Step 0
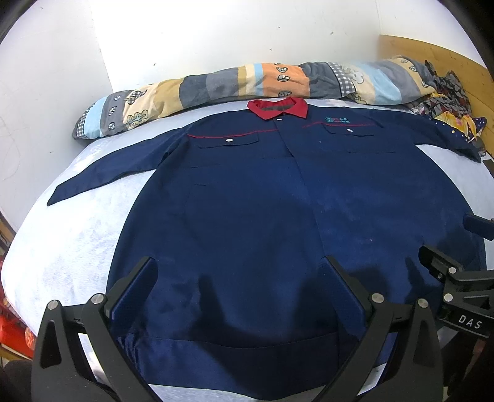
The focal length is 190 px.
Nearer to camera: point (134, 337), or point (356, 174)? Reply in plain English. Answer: Out of point (134, 337) and point (356, 174), closest to the camera is point (134, 337).
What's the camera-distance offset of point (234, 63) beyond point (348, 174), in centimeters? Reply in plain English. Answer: The extra depth of point (234, 63) over point (348, 174) is 68.7 centimeters.
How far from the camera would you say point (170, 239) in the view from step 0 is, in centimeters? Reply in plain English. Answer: Seen from the camera, point (170, 239) in the view from step 0 lies at a depth of 21.0 centimeters.
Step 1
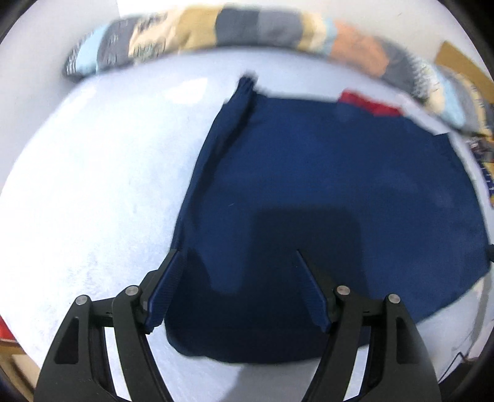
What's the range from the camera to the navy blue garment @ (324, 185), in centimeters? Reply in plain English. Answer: The camera is separated from the navy blue garment @ (324, 185) by 15.4 centimeters.
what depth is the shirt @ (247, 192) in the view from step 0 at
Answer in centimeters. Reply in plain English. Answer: The estimated depth of the shirt @ (247, 192) in the view from step 0 from the camera is 25.4 centimeters.
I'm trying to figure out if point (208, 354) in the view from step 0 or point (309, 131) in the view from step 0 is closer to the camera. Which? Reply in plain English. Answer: Of point (208, 354) in the view from step 0 and point (309, 131) in the view from step 0, nearest the camera position is point (208, 354) in the view from step 0.
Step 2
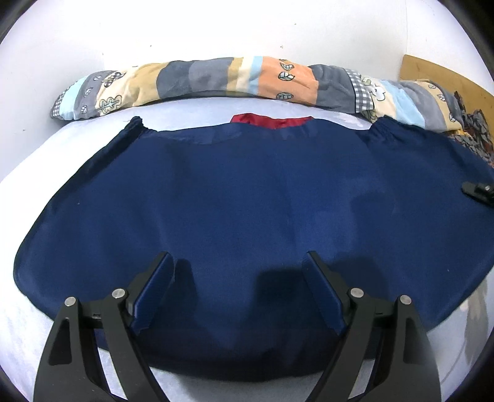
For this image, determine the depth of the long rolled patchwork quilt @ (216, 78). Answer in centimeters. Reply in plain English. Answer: The camera's distance to the long rolled patchwork quilt @ (216, 78) comes out to 45.6 centimeters.
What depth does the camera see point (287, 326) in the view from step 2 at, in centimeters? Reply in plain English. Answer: From where the picture was taken, point (287, 326) in the view from step 2 is about 9.4 centimeters away.
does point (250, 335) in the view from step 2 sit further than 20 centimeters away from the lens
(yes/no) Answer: No.
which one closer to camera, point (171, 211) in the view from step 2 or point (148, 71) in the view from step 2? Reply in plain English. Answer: Depth-wise, of point (171, 211) in the view from step 2 and point (148, 71) in the view from step 2, the nearer is point (171, 211) in the view from step 2.
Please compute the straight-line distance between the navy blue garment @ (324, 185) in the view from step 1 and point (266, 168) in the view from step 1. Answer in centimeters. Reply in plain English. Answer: The navy blue garment @ (324, 185) in the view from step 1 and point (266, 168) in the view from step 1 sit about 5.4 centimeters from each other.
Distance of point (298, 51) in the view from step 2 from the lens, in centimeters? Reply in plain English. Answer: Point (298, 51) in the view from step 2 appears at a camera distance of 74.8 centimeters.
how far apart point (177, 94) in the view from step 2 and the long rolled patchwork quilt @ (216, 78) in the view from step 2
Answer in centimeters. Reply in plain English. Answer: The real-world distance between point (177, 94) in the view from step 2 and the long rolled patchwork quilt @ (216, 78) in the view from step 2 is approximately 13.0 centimeters.
